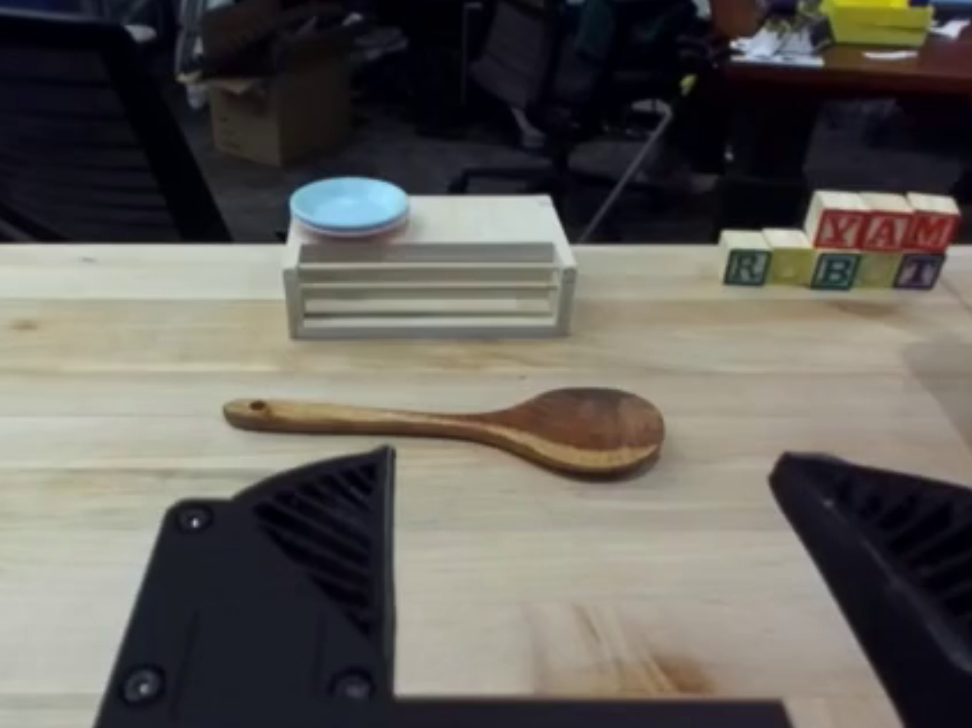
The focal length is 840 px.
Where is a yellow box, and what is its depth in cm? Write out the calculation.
Position in the image: (878, 14)
Opposite edges: (828, 18), (931, 18)
Apparent size = 931 - 828 = 103 px
Real size ≈ 18.3 cm
Depth = focal length * real size / apparent size = 840 * 18.3 / 103 = 149.2 cm
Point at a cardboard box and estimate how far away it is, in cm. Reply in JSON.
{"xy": [282, 95], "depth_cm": 295.1}
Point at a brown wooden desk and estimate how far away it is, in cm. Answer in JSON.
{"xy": [924, 65], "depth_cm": 146.7}
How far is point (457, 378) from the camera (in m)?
0.512
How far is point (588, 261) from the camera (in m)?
0.641
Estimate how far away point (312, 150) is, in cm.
320.9
